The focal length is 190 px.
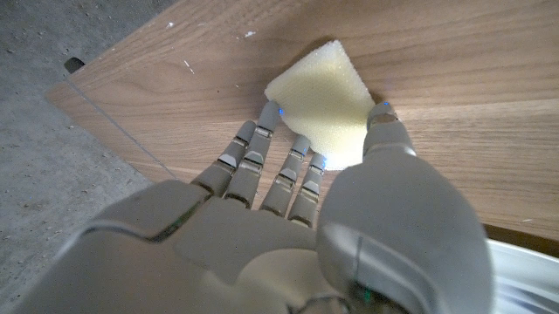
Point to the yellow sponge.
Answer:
(325, 99)

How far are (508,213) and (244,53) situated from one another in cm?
25.8

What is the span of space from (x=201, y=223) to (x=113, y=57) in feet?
0.894

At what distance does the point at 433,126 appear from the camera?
0.140 m

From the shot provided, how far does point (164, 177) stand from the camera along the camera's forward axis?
54.1cm

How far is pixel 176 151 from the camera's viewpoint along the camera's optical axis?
1.193 ft

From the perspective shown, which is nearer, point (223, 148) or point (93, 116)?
point (223, 148)

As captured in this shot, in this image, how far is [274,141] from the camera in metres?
0.226

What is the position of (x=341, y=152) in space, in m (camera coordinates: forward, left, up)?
(0.162, -0.049, 0.009)

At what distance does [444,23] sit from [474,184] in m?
0.129

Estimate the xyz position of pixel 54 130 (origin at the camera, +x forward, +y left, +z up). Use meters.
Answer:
(0.461, 0.542, 0.074)

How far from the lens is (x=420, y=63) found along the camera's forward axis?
0.115 meters

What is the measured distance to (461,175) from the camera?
0.160 meters

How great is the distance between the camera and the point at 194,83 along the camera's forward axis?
20.6 cm

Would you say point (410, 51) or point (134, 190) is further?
point (134, 190)

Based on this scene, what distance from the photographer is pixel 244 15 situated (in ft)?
0.442

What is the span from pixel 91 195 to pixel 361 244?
2.363 feet

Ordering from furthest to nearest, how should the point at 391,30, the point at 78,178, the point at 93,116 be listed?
the point at 78,178
the point at 93,116
the point at 391,30
